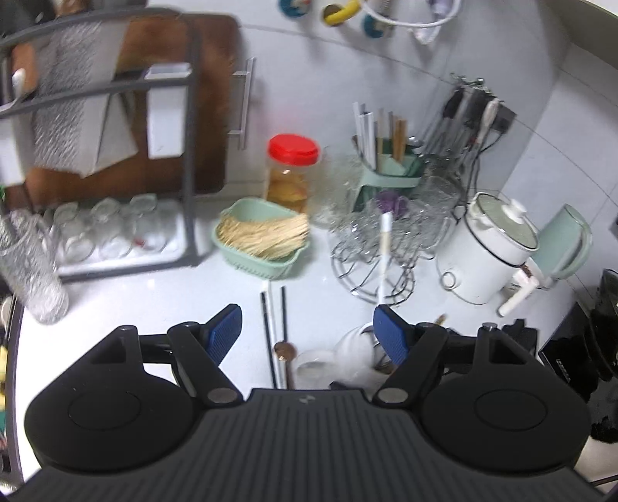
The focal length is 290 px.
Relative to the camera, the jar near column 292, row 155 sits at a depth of 0.466 m.
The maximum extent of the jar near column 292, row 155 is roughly 0.131 m.
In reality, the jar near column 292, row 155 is 0.082 m wide.
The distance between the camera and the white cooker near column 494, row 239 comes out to 0.446 m.
